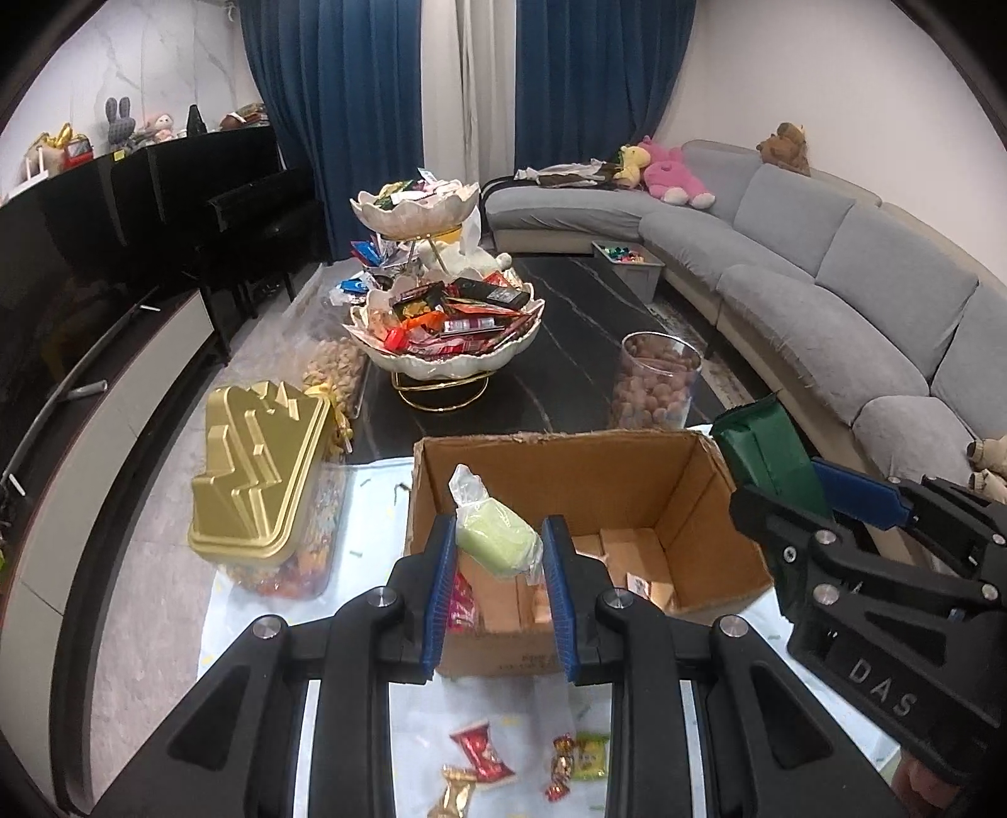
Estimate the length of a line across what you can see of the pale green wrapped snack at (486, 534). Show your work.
Real size ≈ 1.9 cm
Edges: (468, 553), (511, 509)
Apparent size = √((511 - 468)² + (553 - 509)²) = 62 px
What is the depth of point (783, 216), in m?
1.25
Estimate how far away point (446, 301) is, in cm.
54.7
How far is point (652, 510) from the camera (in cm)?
35.9
